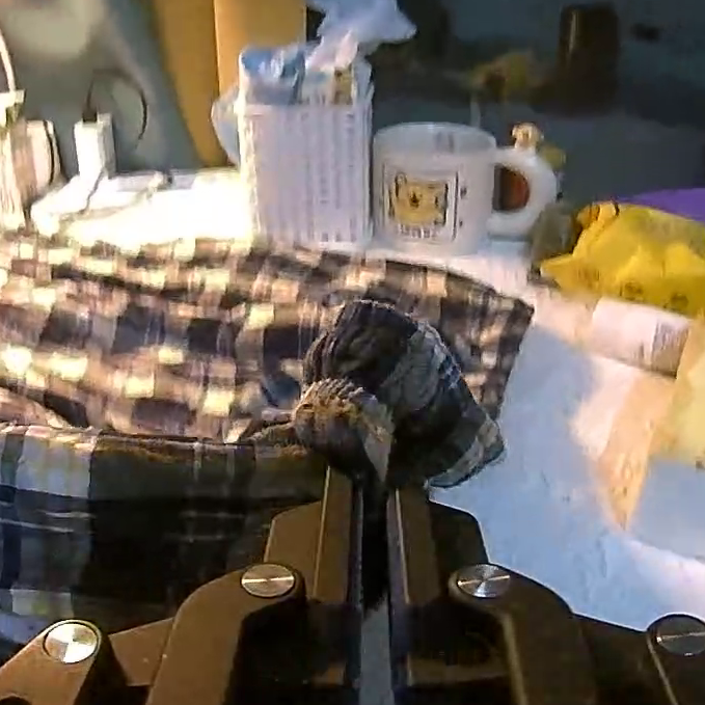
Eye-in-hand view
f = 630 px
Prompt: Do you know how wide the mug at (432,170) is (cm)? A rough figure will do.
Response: I'd estimate 14 cm.

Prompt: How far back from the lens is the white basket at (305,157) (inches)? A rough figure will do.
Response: Its depth is about 18 in.

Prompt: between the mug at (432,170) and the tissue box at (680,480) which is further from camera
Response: The mug is more distant.

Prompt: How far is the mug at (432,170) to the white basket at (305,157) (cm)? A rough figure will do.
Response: ~9 cm

